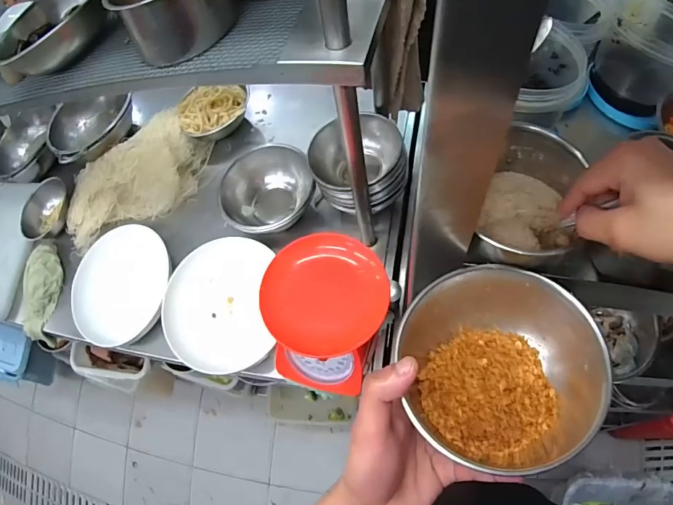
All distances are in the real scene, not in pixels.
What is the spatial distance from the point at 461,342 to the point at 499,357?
34 millimetres

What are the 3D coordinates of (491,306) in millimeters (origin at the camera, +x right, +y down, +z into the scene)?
(118, 41, 328)

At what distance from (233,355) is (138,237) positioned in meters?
0.29

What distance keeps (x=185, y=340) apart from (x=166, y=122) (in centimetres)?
44.4

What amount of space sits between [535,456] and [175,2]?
0.52 m

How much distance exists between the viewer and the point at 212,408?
1494mm

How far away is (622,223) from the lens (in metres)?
0.23

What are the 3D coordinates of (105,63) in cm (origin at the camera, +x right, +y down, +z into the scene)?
(-30.2, -23.5, 47.6)

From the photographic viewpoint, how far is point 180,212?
34.48 inches

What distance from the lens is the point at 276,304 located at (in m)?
0.56

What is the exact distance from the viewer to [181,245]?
0.83 meters

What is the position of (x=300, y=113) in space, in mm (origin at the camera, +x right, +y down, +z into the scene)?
(-88, -297, 941)

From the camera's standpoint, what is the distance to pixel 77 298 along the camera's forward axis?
2.463 ft

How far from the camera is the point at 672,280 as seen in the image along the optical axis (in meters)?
0.33

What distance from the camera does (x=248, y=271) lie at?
0.76 m

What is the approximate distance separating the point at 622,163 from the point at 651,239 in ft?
0.16

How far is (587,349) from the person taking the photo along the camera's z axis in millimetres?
285

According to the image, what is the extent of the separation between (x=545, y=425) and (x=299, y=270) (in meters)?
0.35
